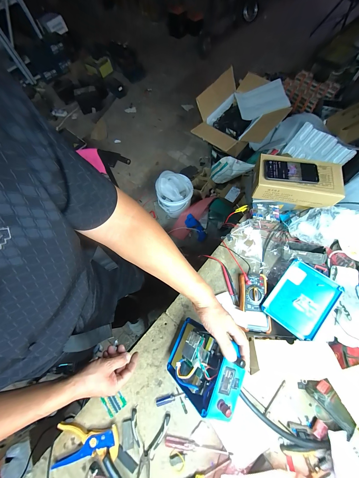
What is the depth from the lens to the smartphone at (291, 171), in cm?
59.8
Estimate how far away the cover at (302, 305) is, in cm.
54.7
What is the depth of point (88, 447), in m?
0.471
